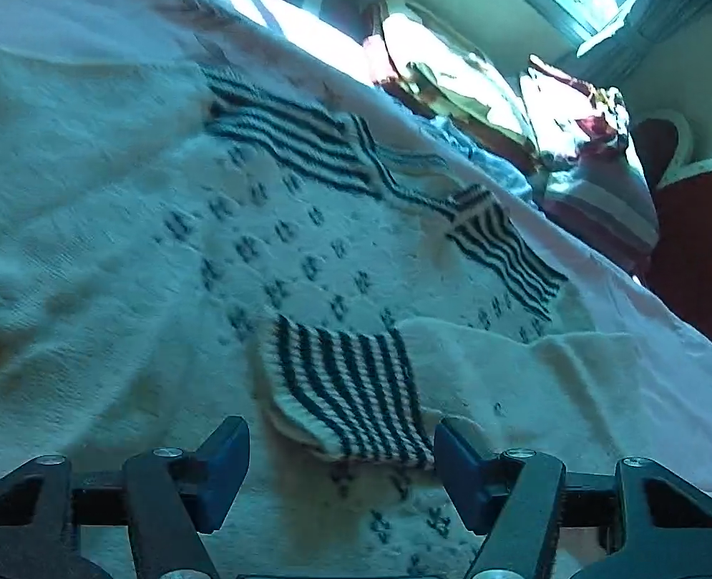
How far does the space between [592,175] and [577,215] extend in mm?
117

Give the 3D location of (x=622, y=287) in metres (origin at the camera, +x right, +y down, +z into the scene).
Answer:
(0.284, -0.004, 0.520)

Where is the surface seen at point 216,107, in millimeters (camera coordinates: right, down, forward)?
(-71, -93, 257)

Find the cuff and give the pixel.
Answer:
(348,393)

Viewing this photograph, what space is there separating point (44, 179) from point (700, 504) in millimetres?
210

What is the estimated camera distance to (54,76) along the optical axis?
0.652 ft

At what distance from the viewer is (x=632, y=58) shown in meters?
1.704

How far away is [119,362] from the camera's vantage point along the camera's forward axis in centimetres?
14.9

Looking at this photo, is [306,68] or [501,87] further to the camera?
[501,87]

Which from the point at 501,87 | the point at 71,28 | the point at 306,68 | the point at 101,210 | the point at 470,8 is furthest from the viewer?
the point at 470,8

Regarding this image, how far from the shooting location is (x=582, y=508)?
3.58 inches

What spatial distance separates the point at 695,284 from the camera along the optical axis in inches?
57.71

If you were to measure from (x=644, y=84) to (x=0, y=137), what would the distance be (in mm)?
2205

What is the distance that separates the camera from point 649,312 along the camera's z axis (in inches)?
21.57

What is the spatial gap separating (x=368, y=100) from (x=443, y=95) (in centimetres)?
93.1

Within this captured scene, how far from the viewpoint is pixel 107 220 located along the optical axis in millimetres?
176

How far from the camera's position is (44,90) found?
0.624 feet

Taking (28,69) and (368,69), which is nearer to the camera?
(28,69)
